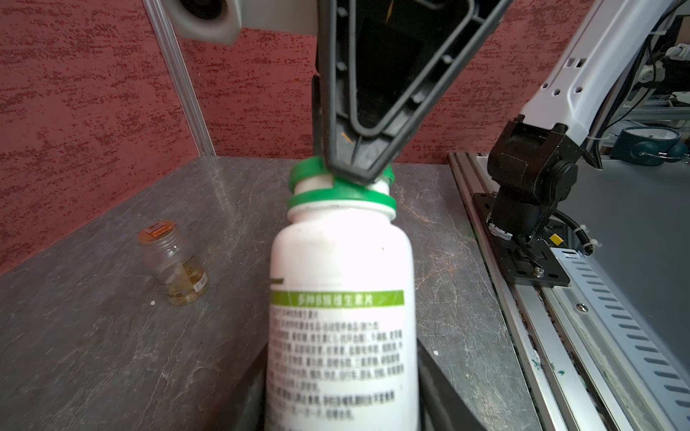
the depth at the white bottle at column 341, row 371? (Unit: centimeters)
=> The z-distance from the camera to the white bottle at column 341, row 371 is 6.2 centimeters.
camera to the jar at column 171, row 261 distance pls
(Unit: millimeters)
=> The jar at column 171, row 261 has a depth from the camera of 277 millimeters.
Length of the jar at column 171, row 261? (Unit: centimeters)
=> The span of the jar at column 171, row 261 along its longest direction is 10.0 centimeters.
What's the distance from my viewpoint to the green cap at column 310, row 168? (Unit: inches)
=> The green cap at column 310, row 168 is at a depth of 3.1 inches.
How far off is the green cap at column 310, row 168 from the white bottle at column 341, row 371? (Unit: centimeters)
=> The Euclidean distance from the white bottle at column 341, row 371 to the green cap at column 310, row 168 measures 5.6 centimeters.
